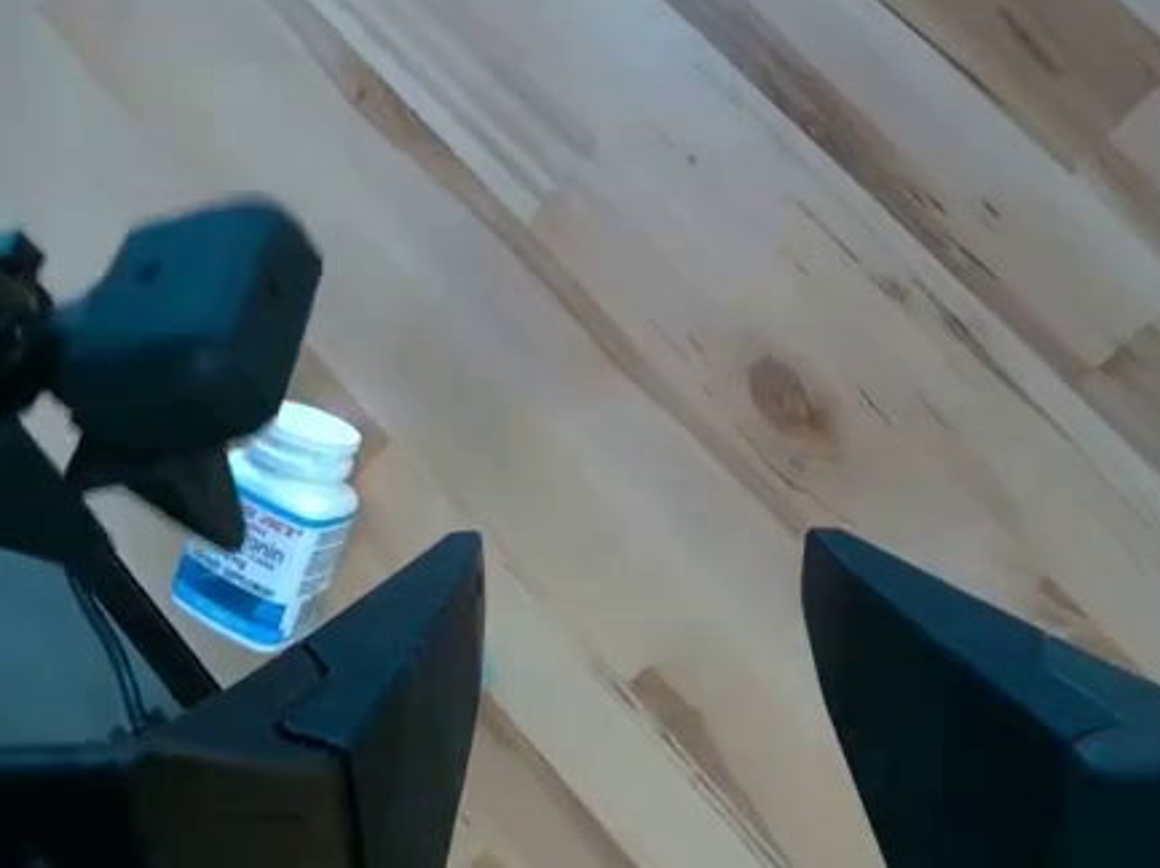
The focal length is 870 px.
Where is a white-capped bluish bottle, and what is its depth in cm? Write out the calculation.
Pixel: (250, 590)
Edge pixels: (226, 636), (331, 416)
Apparent size = sqrt((331 - 226)^2 + (636 - 416)^2) = 244 px
Actual size ≈ 8.8 cm
Depth = focal length * actual size / apparent size = 870 * 8.8 / 244 = 31.4 cm
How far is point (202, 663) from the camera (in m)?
0.363
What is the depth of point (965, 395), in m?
0.274
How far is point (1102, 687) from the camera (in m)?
0.066
